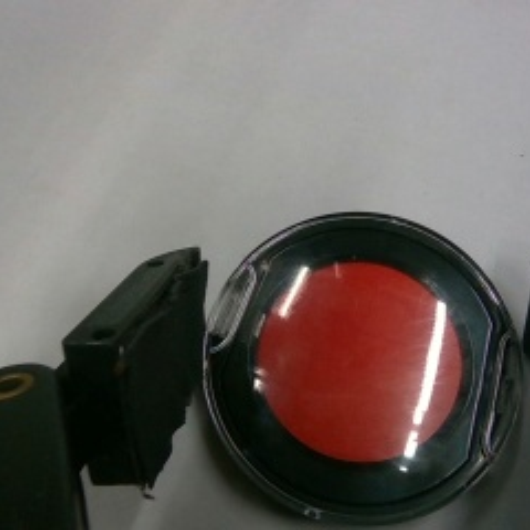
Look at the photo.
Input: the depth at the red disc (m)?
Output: around 0.083 m
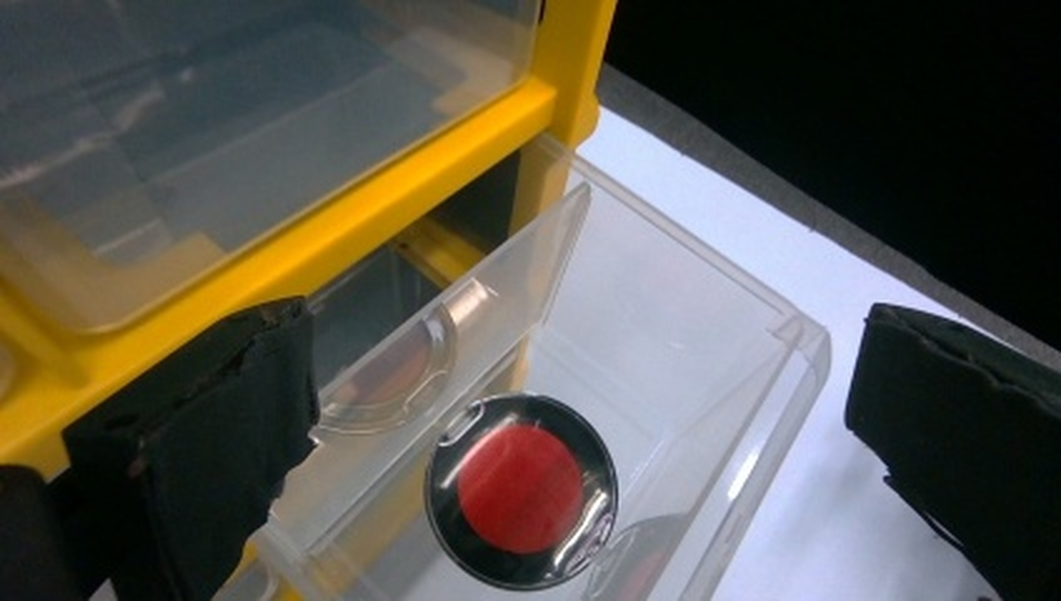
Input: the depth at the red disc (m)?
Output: around 0.175 m
